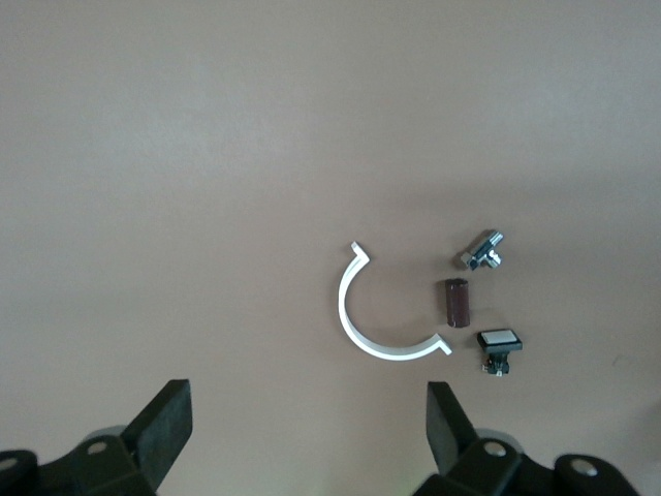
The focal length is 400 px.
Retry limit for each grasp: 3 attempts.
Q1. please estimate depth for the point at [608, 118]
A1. Somewhere near 0.493 m.

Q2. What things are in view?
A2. A white curved piece, a dark brown cylinder, a shiny metal fitting, a small black part with a pale top, and black gripper fingers.

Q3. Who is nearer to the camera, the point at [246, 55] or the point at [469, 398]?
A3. The point at [246, 55] is closer.

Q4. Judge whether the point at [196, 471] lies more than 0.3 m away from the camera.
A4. yes

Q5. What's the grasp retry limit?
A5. The limit is 3 attempts per grasp.

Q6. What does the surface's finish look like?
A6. The surface is plain greyish beige and mostly smooth, with a soft sheen.

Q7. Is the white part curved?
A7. Yes, it's curved.

